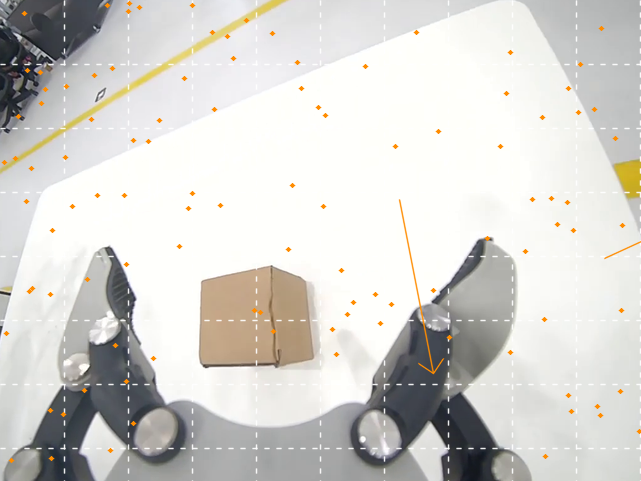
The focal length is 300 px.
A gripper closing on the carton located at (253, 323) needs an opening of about 11.2cm.
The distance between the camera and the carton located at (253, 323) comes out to 26.0cm.
